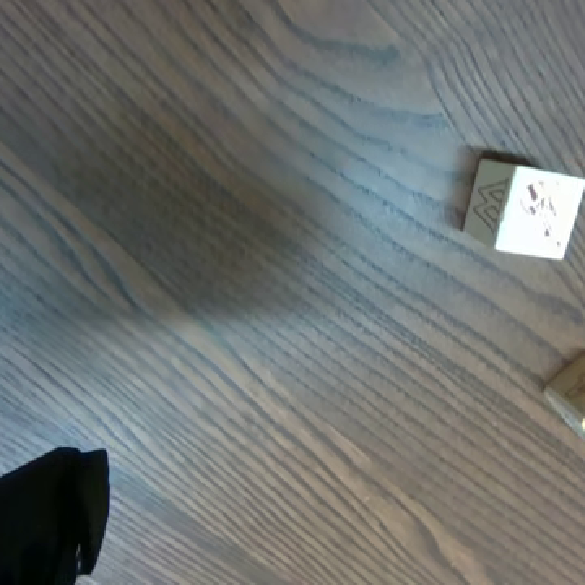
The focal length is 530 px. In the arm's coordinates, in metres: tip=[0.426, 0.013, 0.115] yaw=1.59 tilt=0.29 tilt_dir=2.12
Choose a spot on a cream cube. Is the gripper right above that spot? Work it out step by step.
Cream cube: pixel (527, 200)
Spot straight below the gripper: (270, 285)
Error right in the picture ≈ 0.089 m
Error up in the picture ≈ 0.036 m
Picture right, in the arm's axes = (cos(yaw), sin(yaw)) = (cos(1.59), sin(1.59)) = (-0.019, 1.000)
Picture up, in the arm's axes = (-sin(yaw), cos(yaw)) = (-1.000, -0.019)
Move = error right × picture right + error up × picture up = 0.089 × (-0.019, 1.000) + 0.036 × (-1.000, -0.019) = (-0.038, 0.088) m
Goal = tip + move = (0.426, 0.013) + (-0.038, 0.088) = (0.388, 0.101) m
Length of the move = √((-0.038)² + 0.088²) = 0.096 m
Lined up (within 0.02 m)? 0.096 ≥ 0.02, so no
